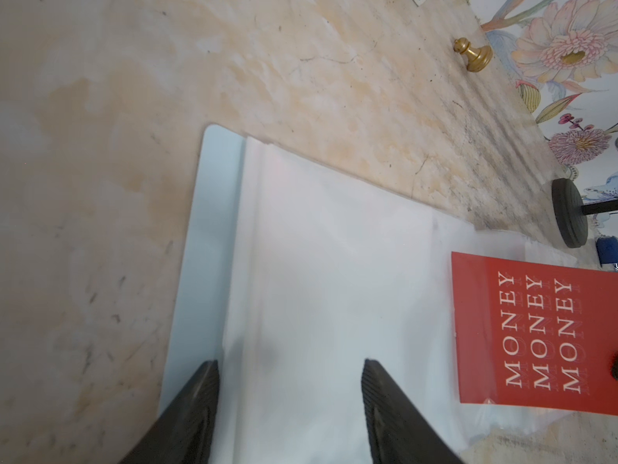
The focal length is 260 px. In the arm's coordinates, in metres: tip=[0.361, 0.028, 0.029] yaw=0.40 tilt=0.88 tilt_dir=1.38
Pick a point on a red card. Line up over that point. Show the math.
Red card: at (547, 323)
Going straight down, the gripper lands at: (267, 365)
Error right in the image ≈ 0.207 m
Error up in the image ≈ 0.006 m
Image right, in the arm's axes = (cos(yaw), sin(yaw)) = (cos(0.40), sin(0.40)) = (0.921, 0.389)
Image up, in the arm's axes = (-sin(yaw), cos(yaw)) = (-0.389, 0.921)
Move = error right · image right + error up · image up = 0.207 · (0.921, 0.389) + 0.006 · (-0.389, 0.921) = (0.188, 0.086) m
Goal = tip + move = (0.361, 0.028) + (0.188, 0.086) = (0.549, 0.114) m
Length of the move = √(0.188² + 0.086²) = 0.207 m
Lined up already (within 0.02 m)? 0.207 ≥ 0.02, so no
